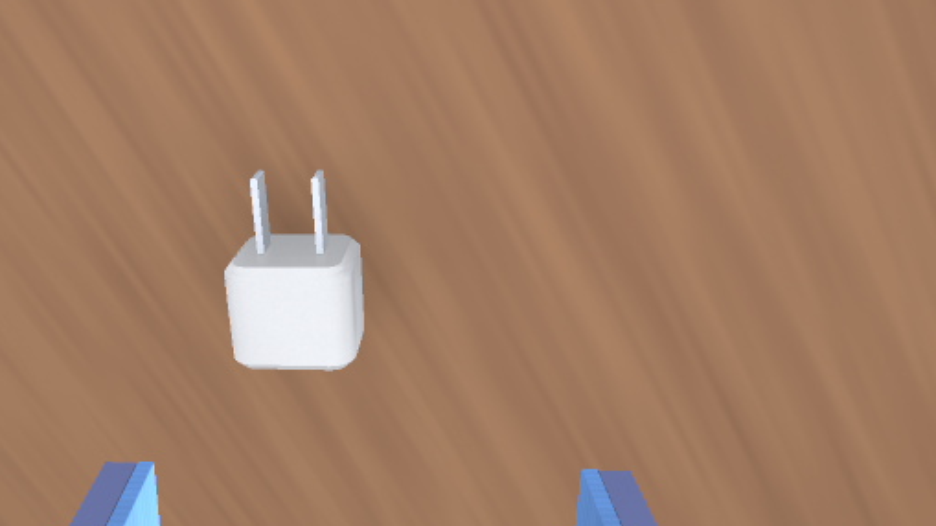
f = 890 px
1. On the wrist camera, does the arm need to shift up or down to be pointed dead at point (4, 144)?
up
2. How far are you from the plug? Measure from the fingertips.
6.9cm
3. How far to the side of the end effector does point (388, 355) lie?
right by 0.4cm
